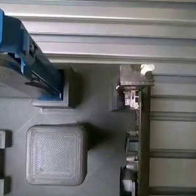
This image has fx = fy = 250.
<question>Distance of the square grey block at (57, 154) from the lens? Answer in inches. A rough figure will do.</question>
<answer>It's 5 inches away.</answer>
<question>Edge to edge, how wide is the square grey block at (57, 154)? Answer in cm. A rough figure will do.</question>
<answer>It's about 3 centimeters across.</answer>
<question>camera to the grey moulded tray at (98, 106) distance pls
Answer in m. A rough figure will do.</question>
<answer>The camera is 0.26 meters from the grey moulded tray at (98, 106).</answer>
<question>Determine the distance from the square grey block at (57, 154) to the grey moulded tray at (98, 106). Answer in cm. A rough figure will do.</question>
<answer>About 14 centimeters.</answer>
